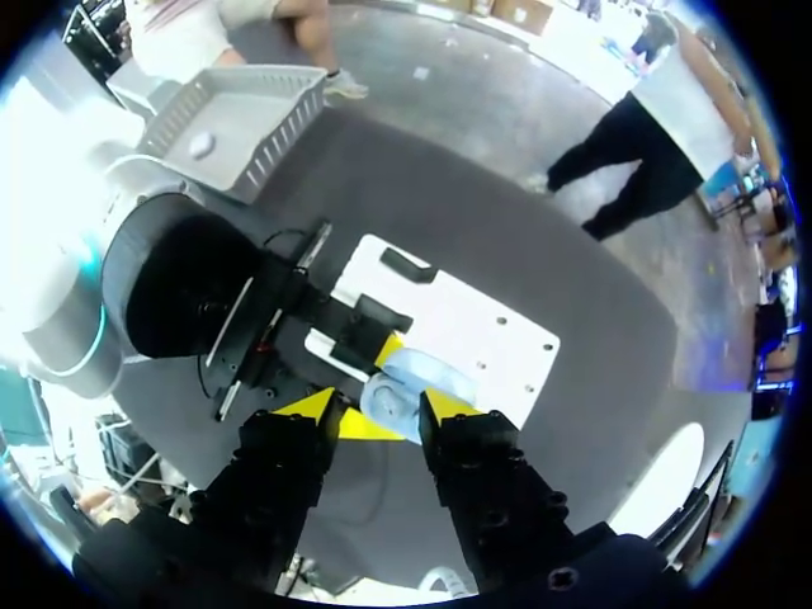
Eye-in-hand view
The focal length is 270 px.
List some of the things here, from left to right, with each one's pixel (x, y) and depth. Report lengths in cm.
1. white oval object: [202, 145]; 33.1 cm
2. gray plastic basket: [254, 114]; 35.9 cm
3. white plastic board: [509, 358]; 30.2 cm

